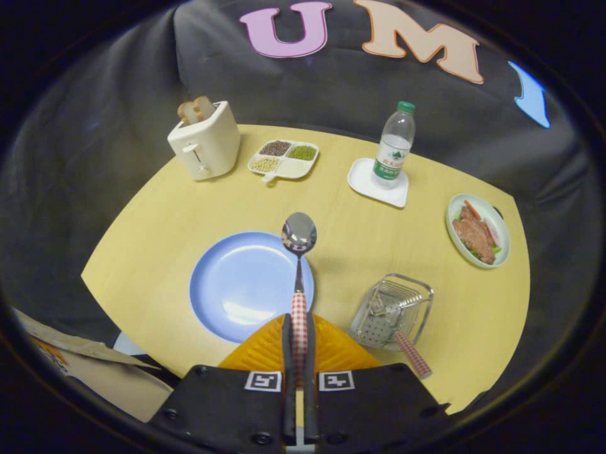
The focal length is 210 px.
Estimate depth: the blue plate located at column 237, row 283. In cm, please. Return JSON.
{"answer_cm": 32.2}
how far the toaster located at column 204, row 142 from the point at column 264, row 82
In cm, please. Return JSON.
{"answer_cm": 38.4}
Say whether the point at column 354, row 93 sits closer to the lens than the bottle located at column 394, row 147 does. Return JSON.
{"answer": false}
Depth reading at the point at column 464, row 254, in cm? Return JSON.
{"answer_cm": 31.8}
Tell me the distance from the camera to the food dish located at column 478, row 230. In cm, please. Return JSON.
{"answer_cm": 32.2}
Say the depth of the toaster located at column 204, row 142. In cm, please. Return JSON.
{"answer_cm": 37.9}
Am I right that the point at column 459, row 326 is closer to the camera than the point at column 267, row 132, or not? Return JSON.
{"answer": true}
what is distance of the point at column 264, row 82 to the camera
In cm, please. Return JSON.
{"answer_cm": 52.0}
